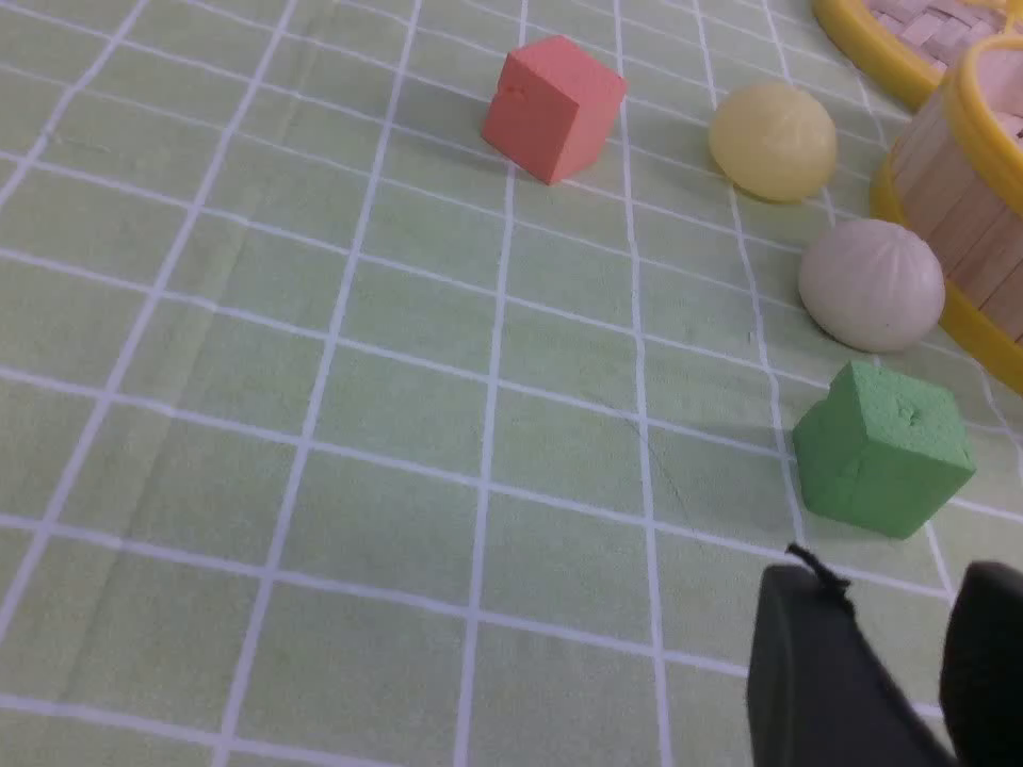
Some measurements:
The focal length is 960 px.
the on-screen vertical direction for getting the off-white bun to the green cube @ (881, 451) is down
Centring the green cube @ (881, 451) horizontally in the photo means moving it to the left.
